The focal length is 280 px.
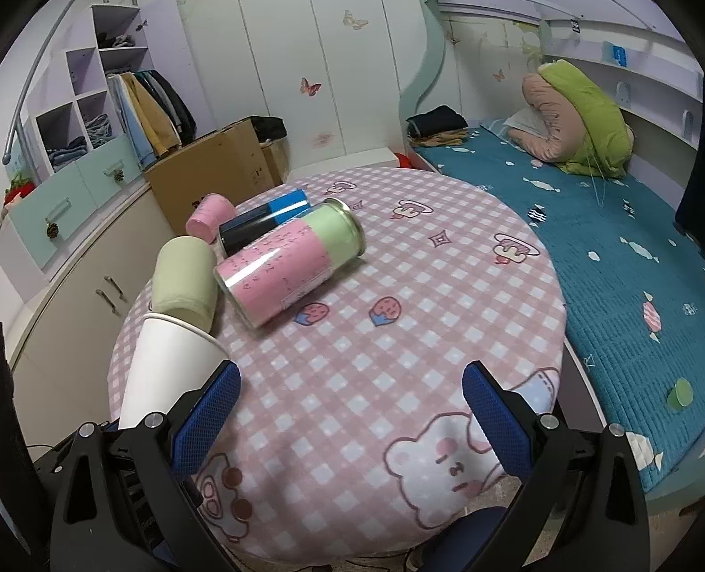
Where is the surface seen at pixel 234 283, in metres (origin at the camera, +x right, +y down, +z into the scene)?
(-0.093, -0.002, 0.205)

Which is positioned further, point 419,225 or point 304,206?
point 419,225

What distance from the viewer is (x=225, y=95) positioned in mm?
1233

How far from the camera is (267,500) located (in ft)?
0.43

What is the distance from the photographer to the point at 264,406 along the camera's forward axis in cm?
18.7

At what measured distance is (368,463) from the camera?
0.14m

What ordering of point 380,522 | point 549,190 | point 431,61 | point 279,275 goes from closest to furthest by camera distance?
point 380,522
point 279,275
point 549,190
point 431,61

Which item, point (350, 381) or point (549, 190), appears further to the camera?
point (549, 190)

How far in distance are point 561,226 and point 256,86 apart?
165.6 centimetres

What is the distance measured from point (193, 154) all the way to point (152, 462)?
111.2cm

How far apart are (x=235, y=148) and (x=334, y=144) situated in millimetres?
814

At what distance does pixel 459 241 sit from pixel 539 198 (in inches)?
32.28

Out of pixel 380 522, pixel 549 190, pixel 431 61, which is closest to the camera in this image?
pixel 380 522

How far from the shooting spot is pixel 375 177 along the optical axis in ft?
1.46

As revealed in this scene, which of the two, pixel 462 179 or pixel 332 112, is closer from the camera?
pixel 462 179

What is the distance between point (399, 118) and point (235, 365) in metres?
1.76

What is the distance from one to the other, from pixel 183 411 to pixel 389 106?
1.77 meters

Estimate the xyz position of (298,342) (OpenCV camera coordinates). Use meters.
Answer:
(-0.045, 0.048, 0.226)

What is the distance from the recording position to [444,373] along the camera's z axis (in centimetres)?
17.8

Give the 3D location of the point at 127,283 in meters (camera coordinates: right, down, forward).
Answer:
(-0.814, -0.008, 0.762)

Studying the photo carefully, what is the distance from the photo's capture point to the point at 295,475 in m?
0.14

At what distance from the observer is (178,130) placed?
1.11m

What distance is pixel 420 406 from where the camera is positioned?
0.17 metres
